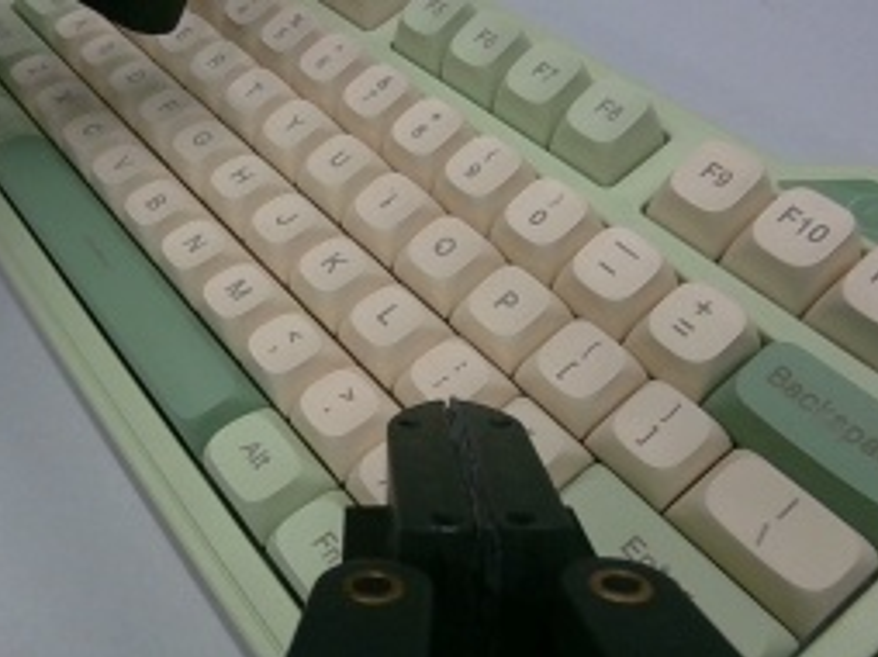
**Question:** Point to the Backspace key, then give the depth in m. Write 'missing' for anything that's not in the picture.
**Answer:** (x=845, y=444), 0.118 m

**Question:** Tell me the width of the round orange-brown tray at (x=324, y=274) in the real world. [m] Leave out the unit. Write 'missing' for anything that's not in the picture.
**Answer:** missing

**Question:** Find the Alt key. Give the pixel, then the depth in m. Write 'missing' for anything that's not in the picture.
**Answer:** (x=254, y=458), 0.140 m

